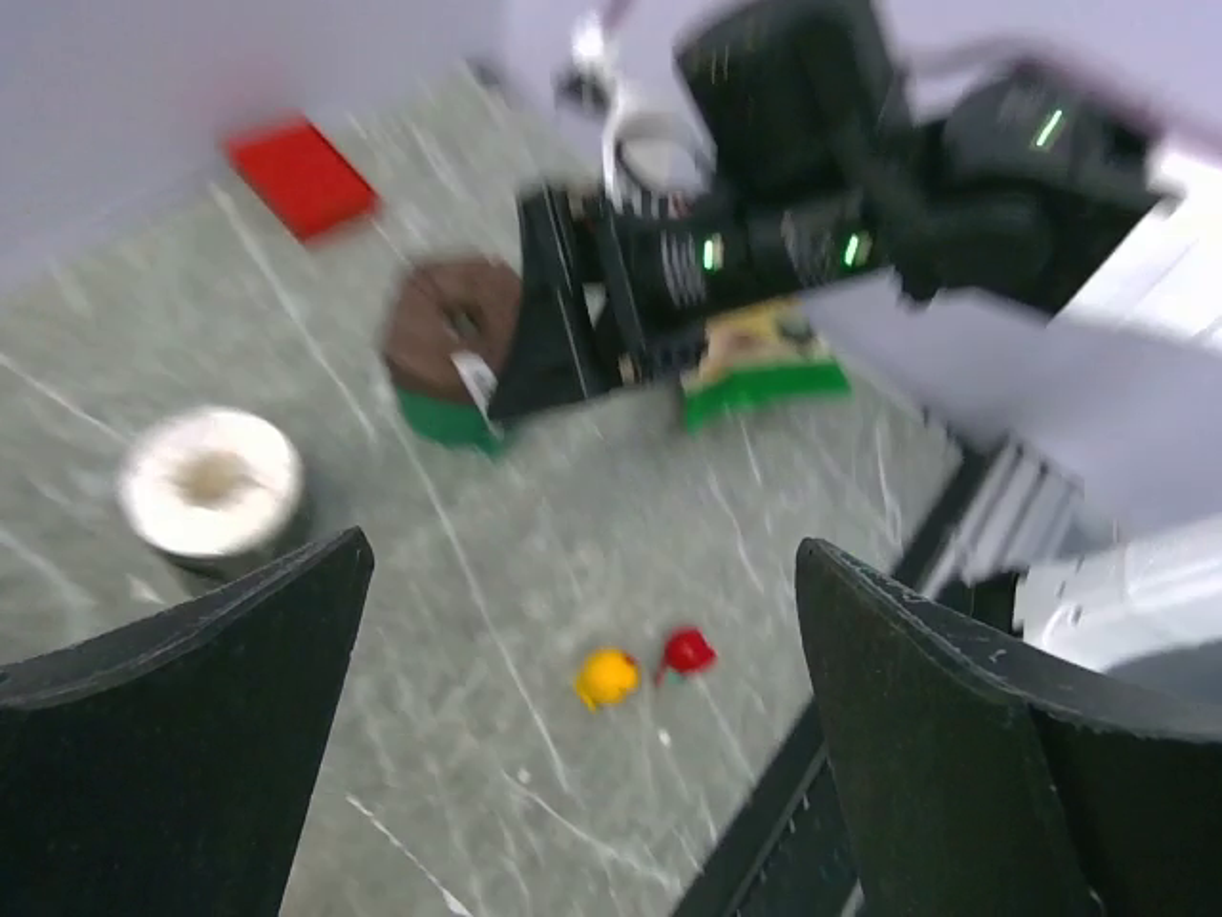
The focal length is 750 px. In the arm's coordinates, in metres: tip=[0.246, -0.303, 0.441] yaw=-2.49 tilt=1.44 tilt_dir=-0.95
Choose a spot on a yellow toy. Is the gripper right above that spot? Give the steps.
Yellow toy: at (608, 677)
Spot straight below the gripper: (455, 809)
Gap right in the image ≈ 0.092 m
Gap up in the image ≈ 0.082 m
Image right, in the arm's axes = (cos(yaw), sin(yaw)) = (cos(-2.49), sin(-2.49)) = (-0.795, -0.606)
Image up, in the arm's axes = (-sin(yaw), cos(yaw)) = (0.606, -0.795)
Move = gap right × image right + gap up × image up = 0.092 × (-0.795, -0.606) + 0.082 × (0.606, -0.795) = (-0.023, -0.121) m
New position = tip + move = (0.246, -0.303) + (-0.023, -0.121) = (0.223, -0.424) m
Distance to move = √((-0.023)² + (-0.121)²) = 0.123 m
Lined up (within 0.02 m)? 0.123 ≥ 0.02, so no
